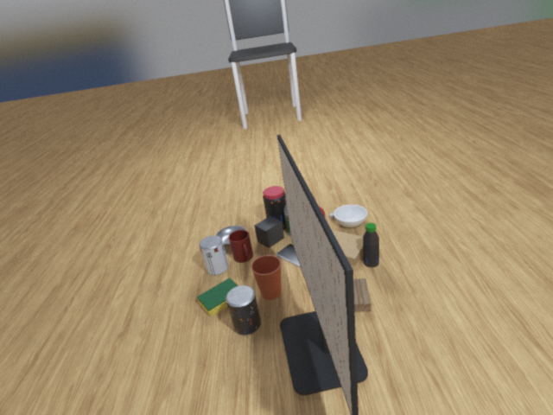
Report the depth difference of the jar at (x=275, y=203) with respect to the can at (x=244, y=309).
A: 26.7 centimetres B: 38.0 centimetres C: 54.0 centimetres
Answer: B
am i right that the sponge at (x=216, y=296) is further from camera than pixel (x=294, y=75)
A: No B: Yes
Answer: A
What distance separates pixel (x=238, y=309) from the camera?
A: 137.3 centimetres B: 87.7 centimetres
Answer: B
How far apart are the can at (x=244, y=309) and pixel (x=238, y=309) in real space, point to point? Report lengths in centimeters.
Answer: 1.3 centimetres.
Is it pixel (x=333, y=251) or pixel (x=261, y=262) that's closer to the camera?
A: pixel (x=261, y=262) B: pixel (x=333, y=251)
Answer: B
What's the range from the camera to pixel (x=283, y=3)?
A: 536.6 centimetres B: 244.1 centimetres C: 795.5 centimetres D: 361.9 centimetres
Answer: B
